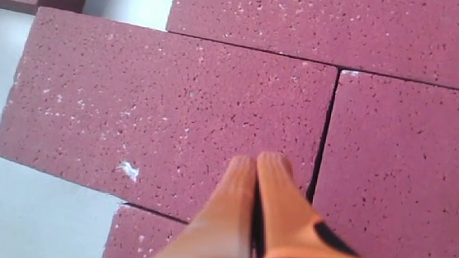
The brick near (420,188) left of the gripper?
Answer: nope
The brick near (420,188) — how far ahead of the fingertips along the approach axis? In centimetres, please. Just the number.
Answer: 9
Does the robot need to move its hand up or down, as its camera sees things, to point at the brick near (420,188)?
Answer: down
